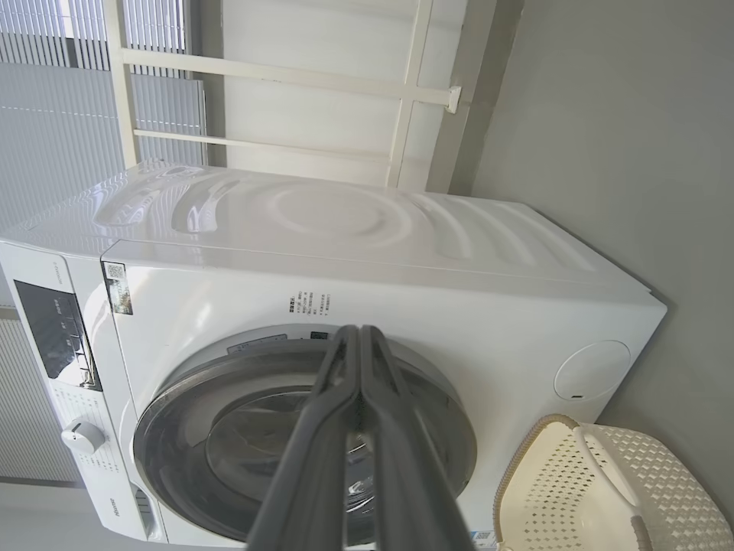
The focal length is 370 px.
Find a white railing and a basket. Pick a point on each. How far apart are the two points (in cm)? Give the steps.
White railing: at (404, 90), depth ≈ 100.8 cm
Basket: at (574, 503), depth ≈ 56.3 cm
Gap in the image plane ≈ 87.8 cm
Depth gap = 100.8 - 56.3 = 44.5 cm
Distance = √(gap in the image plane² + depth gap²) = √(87.8² + 44.5²) = 98.4 cm
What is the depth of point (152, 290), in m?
0.390
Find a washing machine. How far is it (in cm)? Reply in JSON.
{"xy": [190, 278], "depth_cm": 38.6}
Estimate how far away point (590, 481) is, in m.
0.542
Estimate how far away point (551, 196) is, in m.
0.722
